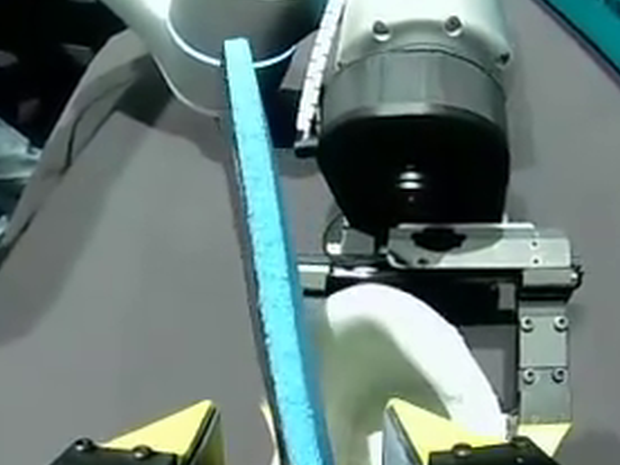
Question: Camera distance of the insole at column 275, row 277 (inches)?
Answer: 3.6

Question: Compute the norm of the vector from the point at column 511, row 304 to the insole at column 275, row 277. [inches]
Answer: 7.1

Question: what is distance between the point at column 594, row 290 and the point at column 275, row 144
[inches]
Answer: 10.3

